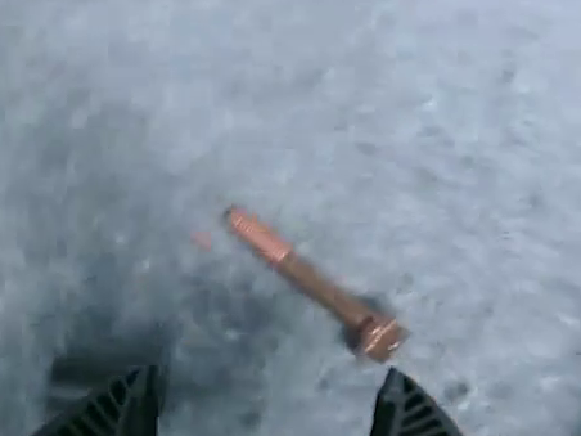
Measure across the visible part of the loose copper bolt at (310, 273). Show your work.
Actual size: about 7.0 cm
Endpoints: (250, 215), (393, 352)
Size in the image = sqrt((393 - 250)^2 + (352 - 215)^2) = 198 px
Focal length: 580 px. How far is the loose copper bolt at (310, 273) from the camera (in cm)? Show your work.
Distance from the camera = focal length * actual size / size in the image = 580 * 7.0 / 198 = 20.5 cm
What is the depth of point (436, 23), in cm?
25.6
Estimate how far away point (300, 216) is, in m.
0.213
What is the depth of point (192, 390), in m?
0.185
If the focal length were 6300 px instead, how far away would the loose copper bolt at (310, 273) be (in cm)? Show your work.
Distance from the camera = focal length * actual size / size in the image = 6300 * 7.0 / 198 = 222.7 cm
